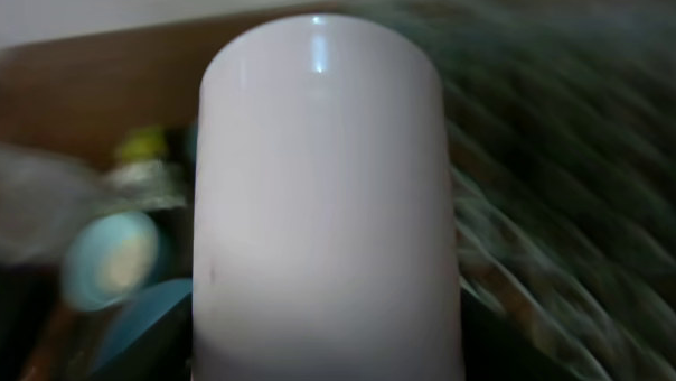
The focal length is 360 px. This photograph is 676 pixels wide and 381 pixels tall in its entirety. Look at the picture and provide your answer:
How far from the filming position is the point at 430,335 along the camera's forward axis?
0.227 feet

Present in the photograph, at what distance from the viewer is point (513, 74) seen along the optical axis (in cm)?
42.3

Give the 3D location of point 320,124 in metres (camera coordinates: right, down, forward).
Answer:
(-0.003, -0.013, 0.071)

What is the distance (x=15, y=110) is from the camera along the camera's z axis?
2.387ft

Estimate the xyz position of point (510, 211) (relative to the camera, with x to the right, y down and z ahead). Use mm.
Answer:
(176, 21, 371)

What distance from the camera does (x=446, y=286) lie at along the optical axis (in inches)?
2.99

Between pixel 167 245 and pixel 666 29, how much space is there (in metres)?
0.619

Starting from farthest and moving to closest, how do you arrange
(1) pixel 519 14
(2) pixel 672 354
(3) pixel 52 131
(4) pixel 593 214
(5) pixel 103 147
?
1. (3) pixel 52 131
2. (5) pixel 103 147
3. (1) pixel 519 14
4. (4) pixel 593 214
5. (2) pixel 672 354

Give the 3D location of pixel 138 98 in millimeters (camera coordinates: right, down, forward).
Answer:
(-350, -162, 627)

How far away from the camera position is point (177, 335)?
8.4 centimetres

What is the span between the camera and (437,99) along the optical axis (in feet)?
0.287

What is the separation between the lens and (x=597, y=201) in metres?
0.352

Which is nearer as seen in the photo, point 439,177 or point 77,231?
point 439,177

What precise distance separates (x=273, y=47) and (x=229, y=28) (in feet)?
2.064

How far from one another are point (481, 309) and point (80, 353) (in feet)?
1.824

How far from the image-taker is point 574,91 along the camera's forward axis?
39.6cm

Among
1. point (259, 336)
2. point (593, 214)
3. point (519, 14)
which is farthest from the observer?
point (519, 14)

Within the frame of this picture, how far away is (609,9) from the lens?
37.3 cm

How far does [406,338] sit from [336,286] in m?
0.016

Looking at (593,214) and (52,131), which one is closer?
(593,214)

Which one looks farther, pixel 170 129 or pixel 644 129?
pixel 170 129

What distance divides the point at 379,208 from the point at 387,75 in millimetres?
29

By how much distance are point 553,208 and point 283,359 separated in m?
0.372
